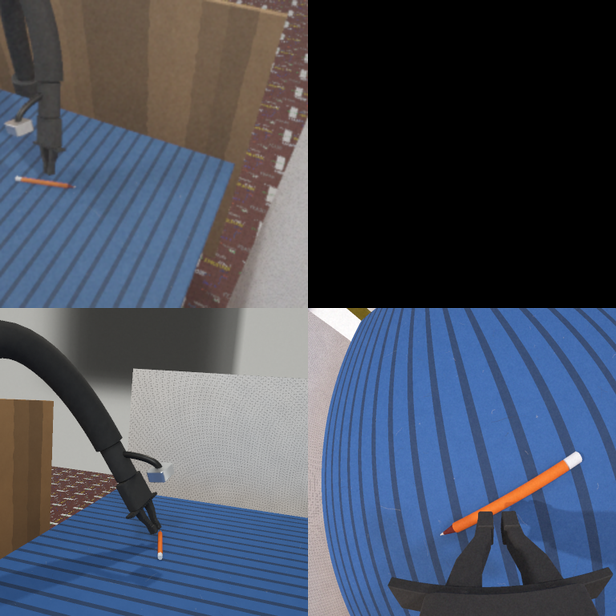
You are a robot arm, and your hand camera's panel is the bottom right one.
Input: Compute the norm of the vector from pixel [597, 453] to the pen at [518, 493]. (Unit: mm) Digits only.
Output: 79
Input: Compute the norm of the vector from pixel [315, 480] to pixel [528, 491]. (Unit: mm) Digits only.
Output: 551
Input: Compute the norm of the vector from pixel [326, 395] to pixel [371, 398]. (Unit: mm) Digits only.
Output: 412
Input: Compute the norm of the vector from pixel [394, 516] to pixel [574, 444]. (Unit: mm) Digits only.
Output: 209
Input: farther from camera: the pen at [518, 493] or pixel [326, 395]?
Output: pixel [326, 395]
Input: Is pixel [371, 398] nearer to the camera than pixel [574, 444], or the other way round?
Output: pixel [574, 444]
